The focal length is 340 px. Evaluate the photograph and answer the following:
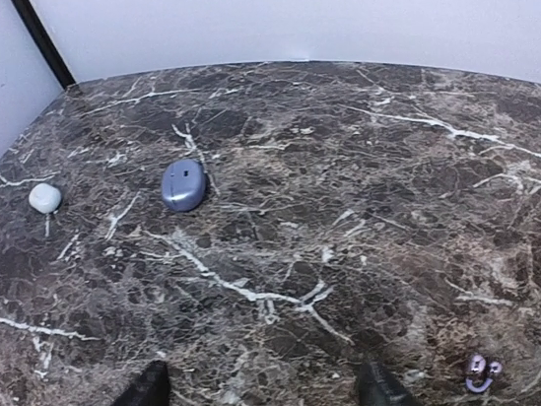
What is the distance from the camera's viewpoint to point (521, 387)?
168 millimetres

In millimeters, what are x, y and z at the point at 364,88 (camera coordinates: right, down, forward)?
(123, -150, 415)

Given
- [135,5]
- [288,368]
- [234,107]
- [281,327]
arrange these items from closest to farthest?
[288,368], [281,327], [234,107], [135,5]

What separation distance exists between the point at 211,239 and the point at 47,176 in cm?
34.0

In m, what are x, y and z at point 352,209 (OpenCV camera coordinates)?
(0.074, 0.006, 0.299)

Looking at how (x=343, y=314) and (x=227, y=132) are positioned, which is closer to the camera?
(x=343, y=314)

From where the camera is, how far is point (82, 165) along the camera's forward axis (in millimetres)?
450

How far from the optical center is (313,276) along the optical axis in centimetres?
26.6

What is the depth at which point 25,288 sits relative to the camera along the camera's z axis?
320mm

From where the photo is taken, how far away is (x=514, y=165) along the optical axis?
0.943ft

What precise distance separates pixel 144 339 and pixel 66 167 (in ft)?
1.113

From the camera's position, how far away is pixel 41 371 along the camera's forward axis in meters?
0.249

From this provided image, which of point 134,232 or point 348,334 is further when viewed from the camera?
point 134,232

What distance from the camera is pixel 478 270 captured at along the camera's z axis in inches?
9.19

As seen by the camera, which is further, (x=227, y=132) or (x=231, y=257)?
(x=227, y=132)

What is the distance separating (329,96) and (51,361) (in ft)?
1.445

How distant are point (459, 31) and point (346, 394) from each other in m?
0.473

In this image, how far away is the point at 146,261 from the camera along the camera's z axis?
310mm

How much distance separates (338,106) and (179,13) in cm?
34.9

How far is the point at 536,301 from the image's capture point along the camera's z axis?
20.3cm

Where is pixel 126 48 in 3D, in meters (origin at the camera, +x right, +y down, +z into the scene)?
(-0.301, -0.326, 0.617)

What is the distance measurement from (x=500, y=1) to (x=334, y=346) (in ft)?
1.542

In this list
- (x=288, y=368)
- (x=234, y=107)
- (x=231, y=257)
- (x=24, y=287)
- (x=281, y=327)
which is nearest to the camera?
(x=288, y=368)
